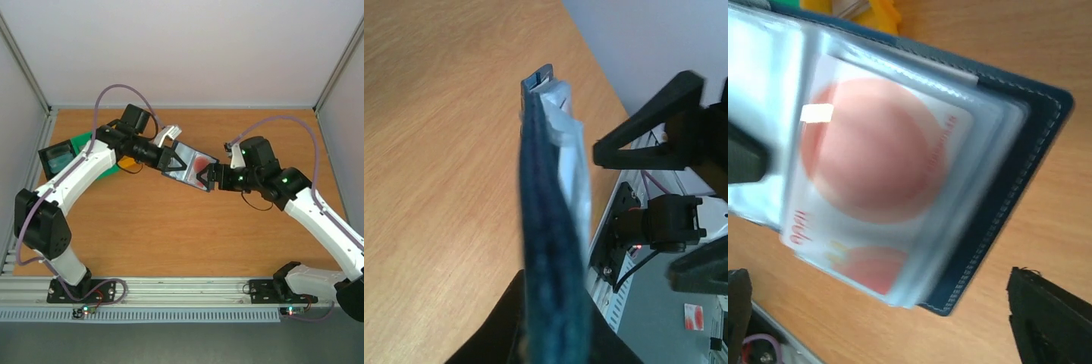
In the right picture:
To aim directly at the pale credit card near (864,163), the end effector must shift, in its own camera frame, up.
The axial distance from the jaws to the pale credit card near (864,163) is 0.02m.
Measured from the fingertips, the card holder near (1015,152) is 0.06m away.
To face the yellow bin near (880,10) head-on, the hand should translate 0.00m to the right and 0.10m up.
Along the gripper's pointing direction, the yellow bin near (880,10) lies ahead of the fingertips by 0.34m.
